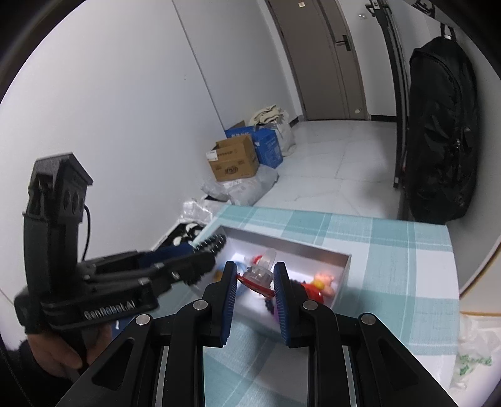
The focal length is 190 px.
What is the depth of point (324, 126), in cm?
194.8
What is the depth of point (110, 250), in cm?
77.1
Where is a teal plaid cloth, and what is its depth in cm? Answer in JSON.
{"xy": [254, 370], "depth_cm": 16.0}
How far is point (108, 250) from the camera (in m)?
0.76
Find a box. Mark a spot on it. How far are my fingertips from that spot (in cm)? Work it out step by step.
Where the fingertips would meet: pixel (257, 270), depth ≈ 12.9 cm
Box: pixel (234, 158), depth ≈ 110.4 cm
Ahead = object depth − fingertip depth = 110.4 − 12.9 = 97.5 cm
Right of the fingertips ≈ -13.2 cm
Down from the fingertips ≈ -38.3 cm
Straight-line distance = √(ahead² + right² + down²) = √(97.5² + (-13.2)² + (-38.3)²) = 105.6 cm
